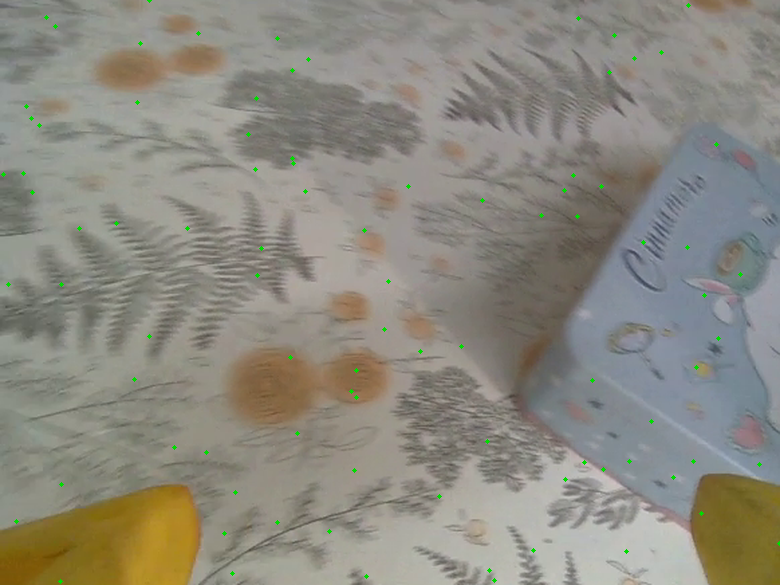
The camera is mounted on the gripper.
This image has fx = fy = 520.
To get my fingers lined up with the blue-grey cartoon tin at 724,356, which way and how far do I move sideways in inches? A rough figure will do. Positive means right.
5

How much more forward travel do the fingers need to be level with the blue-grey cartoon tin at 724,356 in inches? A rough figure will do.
4

